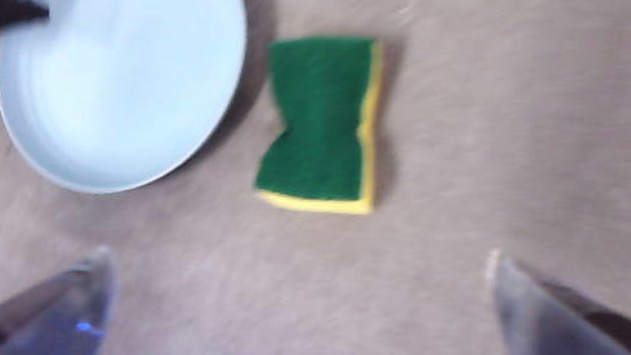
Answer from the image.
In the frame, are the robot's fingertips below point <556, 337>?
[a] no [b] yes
a
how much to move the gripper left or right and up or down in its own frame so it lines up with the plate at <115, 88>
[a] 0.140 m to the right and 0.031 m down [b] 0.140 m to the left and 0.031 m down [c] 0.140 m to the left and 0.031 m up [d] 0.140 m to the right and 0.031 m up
b
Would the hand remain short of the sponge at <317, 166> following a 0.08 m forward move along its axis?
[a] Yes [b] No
a
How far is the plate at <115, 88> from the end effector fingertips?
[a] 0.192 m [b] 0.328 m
b
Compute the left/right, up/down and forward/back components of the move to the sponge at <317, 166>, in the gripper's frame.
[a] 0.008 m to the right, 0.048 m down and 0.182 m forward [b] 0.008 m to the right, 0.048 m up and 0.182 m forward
a
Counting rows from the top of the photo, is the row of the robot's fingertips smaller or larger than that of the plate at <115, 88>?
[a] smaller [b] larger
b
